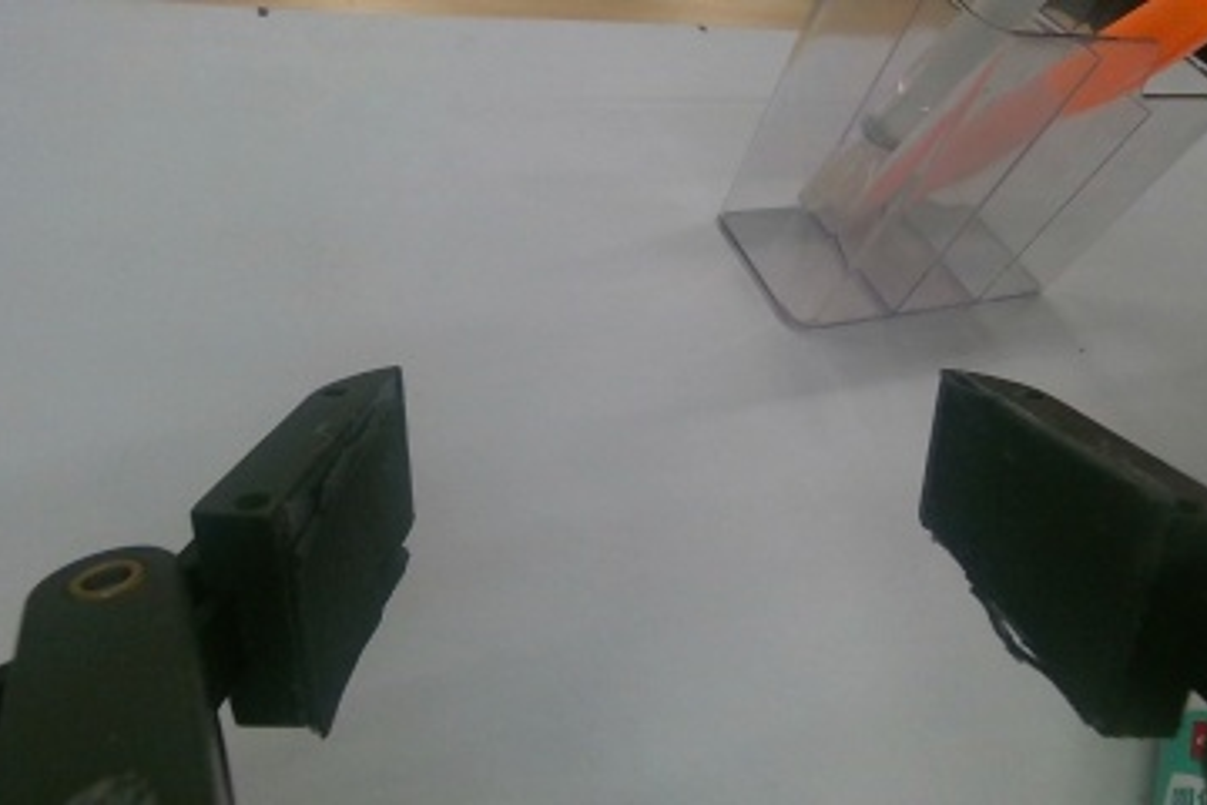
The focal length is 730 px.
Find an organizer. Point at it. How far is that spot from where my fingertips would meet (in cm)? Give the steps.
Where the fingertips would meet: pixel (658, 415), depth ≈ 11.2 cm
Organizer: pixel (967, 139), depth ≈ 18.4 cm
Ahead = object depth - fingertip depth = 18.4 - 11.2 = 7.2 cm
Right of the fingertips ≈ 8.5 cm
Down from the fingertips ≈ -6.9 cm
Distance = sqrt(ahead^2 + right^2 + down^2) = sqrt(7.2^2 + 8.5^2 + (-6.9)^2) = 13.1 cm
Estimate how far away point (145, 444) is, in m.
0.163
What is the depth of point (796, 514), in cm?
19.3
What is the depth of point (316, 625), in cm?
6.9
